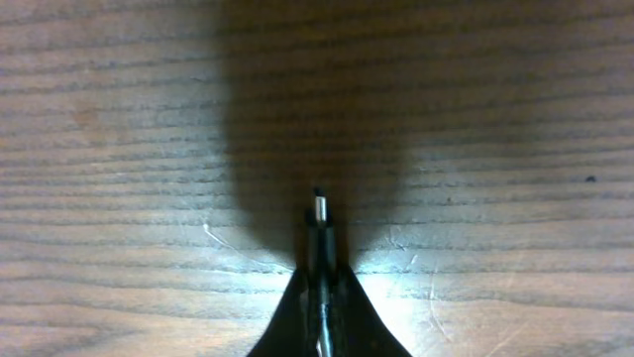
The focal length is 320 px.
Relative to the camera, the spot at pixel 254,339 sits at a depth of 0.109 m.
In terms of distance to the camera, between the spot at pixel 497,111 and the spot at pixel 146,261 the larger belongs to the spot at pixel 146,261.
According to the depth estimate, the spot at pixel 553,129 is 0.070 m from the camera.
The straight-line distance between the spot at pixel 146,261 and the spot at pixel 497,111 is 0.101 m.
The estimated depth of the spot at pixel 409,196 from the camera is 0.080 m.
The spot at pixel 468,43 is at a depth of 0.064 m.
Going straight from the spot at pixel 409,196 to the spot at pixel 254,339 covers 0.073 m.
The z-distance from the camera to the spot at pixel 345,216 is 0.084 m.
